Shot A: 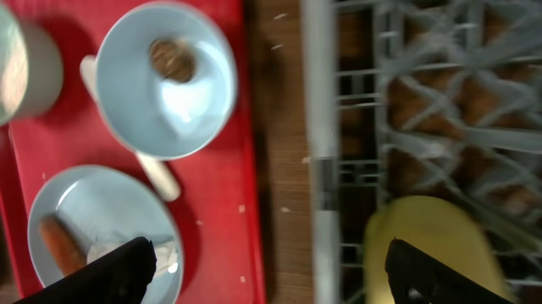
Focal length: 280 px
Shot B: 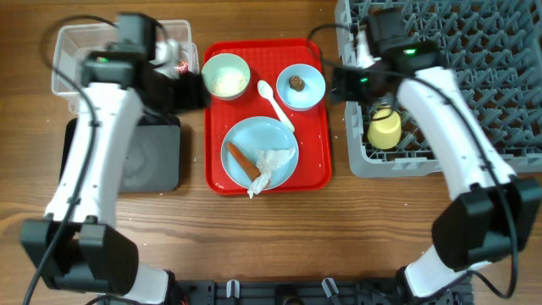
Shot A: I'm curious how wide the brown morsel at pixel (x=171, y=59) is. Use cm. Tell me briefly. Maybe 3.5 cm.
